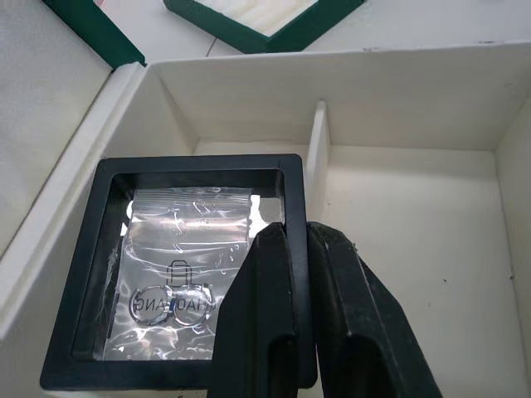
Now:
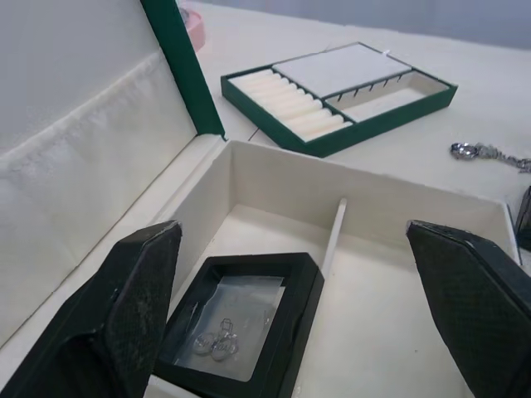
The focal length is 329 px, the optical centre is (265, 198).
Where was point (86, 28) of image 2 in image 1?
out of view
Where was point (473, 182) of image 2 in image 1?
[505, 25]
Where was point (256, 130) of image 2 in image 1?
[214, 41]
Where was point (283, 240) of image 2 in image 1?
hidden
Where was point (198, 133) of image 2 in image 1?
[113, 68]
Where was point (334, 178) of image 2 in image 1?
[300, 75]
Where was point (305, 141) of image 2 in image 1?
[269, 36]
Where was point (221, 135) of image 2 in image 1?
[140, 61]
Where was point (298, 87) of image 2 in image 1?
out of view
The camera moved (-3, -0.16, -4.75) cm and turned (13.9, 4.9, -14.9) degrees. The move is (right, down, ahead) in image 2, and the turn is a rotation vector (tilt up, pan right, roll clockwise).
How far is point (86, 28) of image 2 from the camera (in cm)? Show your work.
In image 1: out of view, so can't triangulate
Estimated depth ≈ 14.1 cm
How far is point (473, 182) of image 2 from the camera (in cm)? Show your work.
In image 1: (505, 25)
Lens distortion: small
Corrected for the turn = (505, 25) rotated by (-13.9, -4.9, 14.9) degrees = (472, 177)
Shift in y = 177 - 182 = -5 px, too small to triangulate
Estimated depth ≈ 27.4 cm
